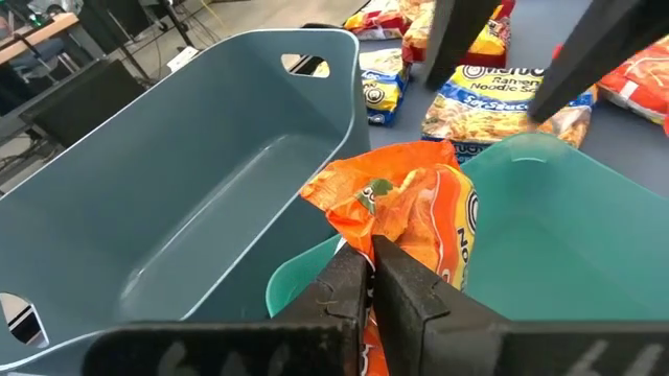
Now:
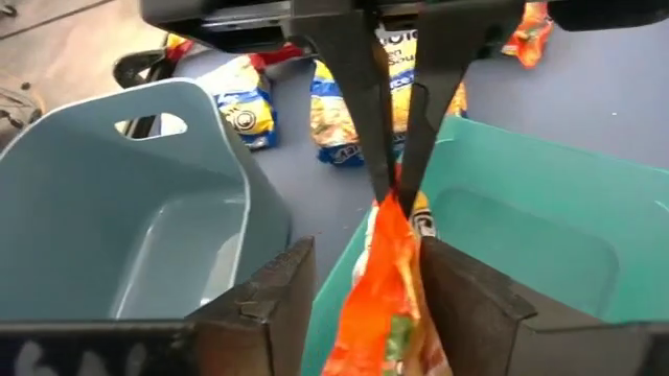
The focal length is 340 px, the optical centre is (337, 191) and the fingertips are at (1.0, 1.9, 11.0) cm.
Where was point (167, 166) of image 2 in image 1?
[301, 106]
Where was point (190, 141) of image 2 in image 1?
[327, 87]
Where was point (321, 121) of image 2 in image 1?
[435, 115]
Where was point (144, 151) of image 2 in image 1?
[291, 86]
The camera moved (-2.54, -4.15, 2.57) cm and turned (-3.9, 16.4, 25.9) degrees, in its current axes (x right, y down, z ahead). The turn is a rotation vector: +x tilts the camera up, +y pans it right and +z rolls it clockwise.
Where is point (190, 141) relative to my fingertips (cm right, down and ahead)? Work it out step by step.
In image 1: (327, 87)
Lens distortion: small
Without the rotation = (327, 87) rotated by (3.9, -16.4, -25.9) degrees = (172, 93)
Disparity in y = 93 − 141 = -48 px
Pixels from centre = 93 − 191 = -98 px
Depth = (focal length × move down − pixels from centre × move ahead) / disparity = (340 × (-4.15) − (-98) × 2.57) / (-48) = (-1411 − (-251.86)) / (-48) = -1159.14 / (-48) = 24.1 cm
Right of the camera = (x − centre x) × depth / focal length = (190 − 337) × 24.1 / 340 = -10.4 cm
Down from the camera = (y − centre y) × depth / focal length = (141 − 191) × 24.1 / 340 = -3.5 cm
From the fingertips = (right, down, depth) − fingertips = (-10.4, -3.5, 24.1) − (1.0, 1.9, 11.0) = (-11.4, -5.4, 13.1) cm
Between the fingers? no
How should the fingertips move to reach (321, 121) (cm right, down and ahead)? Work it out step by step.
In image 1: (435, 115)
Lens distortion: small
Without the rotation = (435, 115) rotated by (3.9, -16.4, -25.9) degrees = (292, 79)
Disparity in y = 79 − 121 = -42 px
Pixels from centre = 79 − 191 = -112 px
Depth = (focal length × move down − pixels from centre × move ahead) / disparity = (340 × (-4.15) − (-112) × 2.57) / (-42) = (-1411 − (-287.84)) / (-42) = -1123.16 / (-42) = 26.7 cm
Right of the camera = (x − centre x) × depth / focal length = (321 − 337) × 26.7 / 340 = -1.3 cm
Down from the camera = (y − centre y) × depth / focal length = (121 − 191) × 26.7 / 340 = -5.5 cm
From the fingertips = (right, down, depth) − fingertips = (-1.3, -5.5, 26.7) − (1.0, 1.9, 11.0) = (-2.3, -7.4, 15.7) cm
Between the fingers? no
